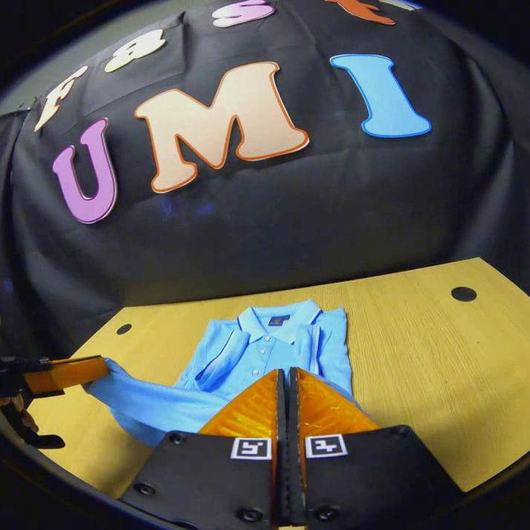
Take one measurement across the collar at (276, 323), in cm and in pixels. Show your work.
Real size: about 14.3 cm
Edges: (240, 328), (313, 320)
Apparent size = sqrt((313 - 240)^2 + (328 - 320)^2) = 73 px
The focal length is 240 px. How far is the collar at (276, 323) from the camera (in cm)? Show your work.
Distance from the camera = focal length * real size / apparent size = 240 * 14.3 / 73 = 47.0 cm
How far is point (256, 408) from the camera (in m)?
0.10
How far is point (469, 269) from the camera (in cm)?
43.2
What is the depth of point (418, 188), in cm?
42.3
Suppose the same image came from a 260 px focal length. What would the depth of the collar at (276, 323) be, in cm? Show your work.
Distance from the camera = focal length * real size / apparent size = 260 * 14.3 / 73 = 50.9 cm
